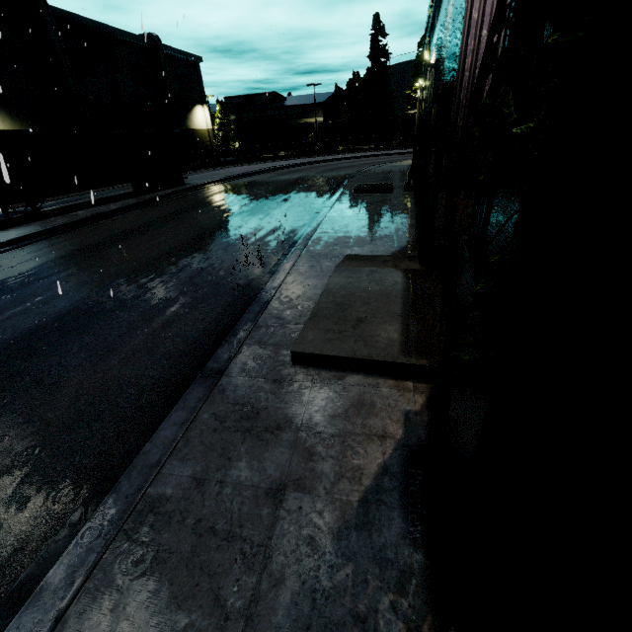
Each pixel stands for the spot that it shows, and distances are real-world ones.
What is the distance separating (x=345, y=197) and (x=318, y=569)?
15541 mm

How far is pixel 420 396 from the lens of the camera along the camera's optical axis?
12.3 ft

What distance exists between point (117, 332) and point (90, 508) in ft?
12.3

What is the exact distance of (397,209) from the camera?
12500 millimetres

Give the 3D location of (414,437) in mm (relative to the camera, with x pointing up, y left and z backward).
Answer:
(-1257, -1012, -3256)

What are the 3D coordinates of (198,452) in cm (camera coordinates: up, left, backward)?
(-141, 121, -326)

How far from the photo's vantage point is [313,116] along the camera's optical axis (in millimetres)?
57156

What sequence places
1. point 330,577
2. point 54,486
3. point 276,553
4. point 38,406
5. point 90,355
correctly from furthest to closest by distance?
point 90,355 → point 38,406 → point 54,486 → point 276,553 → point 330,577

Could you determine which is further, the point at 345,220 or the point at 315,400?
the point at 345,220

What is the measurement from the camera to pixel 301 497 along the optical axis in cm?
279

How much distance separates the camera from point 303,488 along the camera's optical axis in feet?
9.39

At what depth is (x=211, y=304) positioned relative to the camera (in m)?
6.80

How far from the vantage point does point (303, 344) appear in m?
4.44

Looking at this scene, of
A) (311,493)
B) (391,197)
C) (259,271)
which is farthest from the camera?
(391,197)

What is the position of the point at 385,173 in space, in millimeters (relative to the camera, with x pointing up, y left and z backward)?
(10471, -5108, -23188)

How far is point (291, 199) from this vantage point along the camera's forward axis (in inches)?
685

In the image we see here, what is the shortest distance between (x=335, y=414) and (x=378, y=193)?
14732 millimetres

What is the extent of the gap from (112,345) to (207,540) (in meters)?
4.36

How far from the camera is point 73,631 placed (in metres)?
2.10

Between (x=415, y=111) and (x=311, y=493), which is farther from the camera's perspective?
(x=415, y=111)

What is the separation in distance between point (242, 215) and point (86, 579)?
14.0 metres

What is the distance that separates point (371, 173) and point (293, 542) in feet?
82.0
